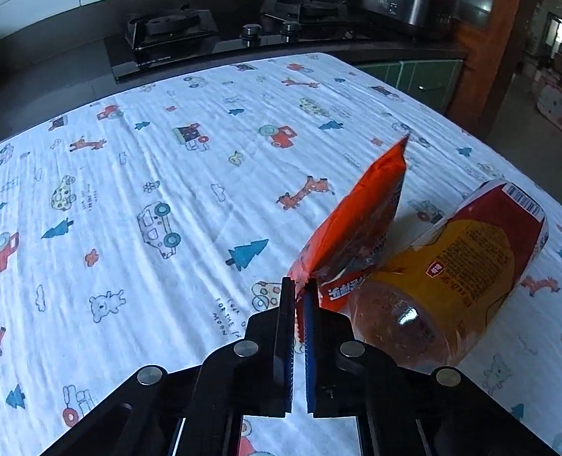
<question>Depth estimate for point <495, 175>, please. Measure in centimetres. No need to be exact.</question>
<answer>29 centimetres</answer>
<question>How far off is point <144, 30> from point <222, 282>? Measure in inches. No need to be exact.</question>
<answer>25 inches</answer>
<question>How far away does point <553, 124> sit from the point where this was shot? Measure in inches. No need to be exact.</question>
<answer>96 inches</answer>
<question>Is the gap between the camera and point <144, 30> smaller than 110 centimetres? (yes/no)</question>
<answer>Yes</answer>
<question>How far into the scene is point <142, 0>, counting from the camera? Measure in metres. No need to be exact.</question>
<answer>0.66 metres</answer>
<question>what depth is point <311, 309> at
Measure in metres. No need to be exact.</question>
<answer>0.10 metres</answer>
